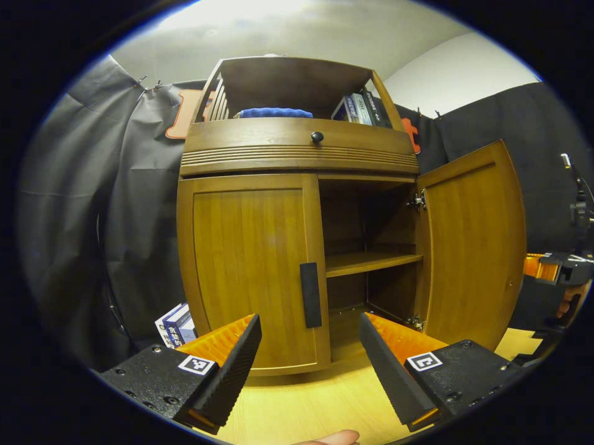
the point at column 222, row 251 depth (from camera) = 32.5 centimetres
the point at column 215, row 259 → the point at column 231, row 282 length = 5.3 centimetres
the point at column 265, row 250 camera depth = 34.0 centimetres
